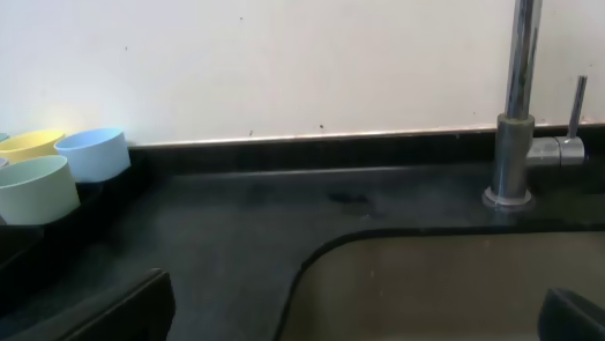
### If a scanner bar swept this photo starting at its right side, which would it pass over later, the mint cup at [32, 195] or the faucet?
The mint cup

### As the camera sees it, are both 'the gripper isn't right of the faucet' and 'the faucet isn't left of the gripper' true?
Yes

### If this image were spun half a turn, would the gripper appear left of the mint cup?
Yes

